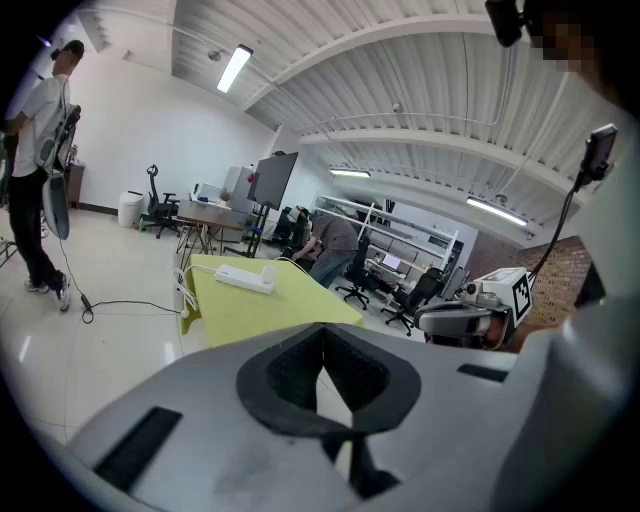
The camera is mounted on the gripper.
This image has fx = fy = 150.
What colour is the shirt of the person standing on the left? White
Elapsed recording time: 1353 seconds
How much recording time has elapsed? The elapsed recording time is 1353 seconds.
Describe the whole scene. This is a wide fisheye view of a bright indoor workspace with white walls, a ribbed white ceiling and a glossy floor. A gripper fills the foreground, with a small table just beyond it. Two people, several black office chairs, desks and a large dark screen on a stand are further back.
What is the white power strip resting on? The yellow-green table
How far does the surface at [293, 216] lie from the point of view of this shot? 2.85 metres
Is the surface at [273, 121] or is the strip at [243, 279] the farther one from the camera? the surface at [273, 121]
